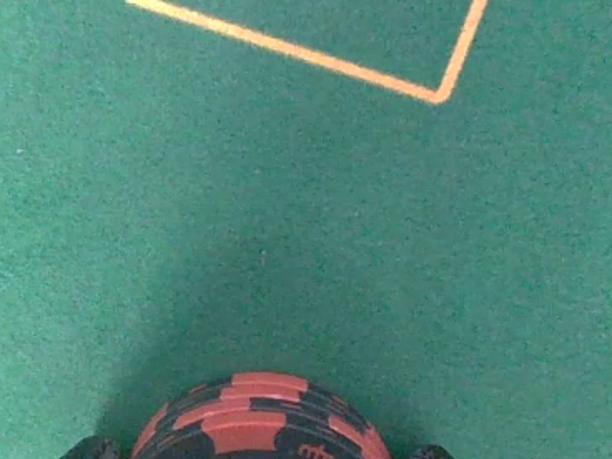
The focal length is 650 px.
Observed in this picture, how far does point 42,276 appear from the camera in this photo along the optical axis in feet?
0.283

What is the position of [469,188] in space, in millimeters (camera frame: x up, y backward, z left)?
(5, -88, -21)

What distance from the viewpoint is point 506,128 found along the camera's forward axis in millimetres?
86

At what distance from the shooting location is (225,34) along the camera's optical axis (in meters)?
0.081

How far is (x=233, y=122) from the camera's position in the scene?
0.084 m

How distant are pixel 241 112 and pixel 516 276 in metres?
0.043

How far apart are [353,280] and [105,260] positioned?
34mm

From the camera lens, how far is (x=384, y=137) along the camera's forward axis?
8.5cm

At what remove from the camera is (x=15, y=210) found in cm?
8.4

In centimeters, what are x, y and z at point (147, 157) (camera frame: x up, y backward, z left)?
(0.9, -8.4, 2.1)

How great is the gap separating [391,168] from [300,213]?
1.3 centimetres

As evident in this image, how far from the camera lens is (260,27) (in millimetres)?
81

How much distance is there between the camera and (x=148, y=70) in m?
0.082

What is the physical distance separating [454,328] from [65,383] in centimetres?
5.5

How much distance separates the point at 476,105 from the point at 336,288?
3.0 centimetres

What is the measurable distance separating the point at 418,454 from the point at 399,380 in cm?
1.0

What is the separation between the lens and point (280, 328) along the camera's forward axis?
0.090 metres

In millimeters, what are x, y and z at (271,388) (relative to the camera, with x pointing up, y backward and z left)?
(-21, -87, 5)
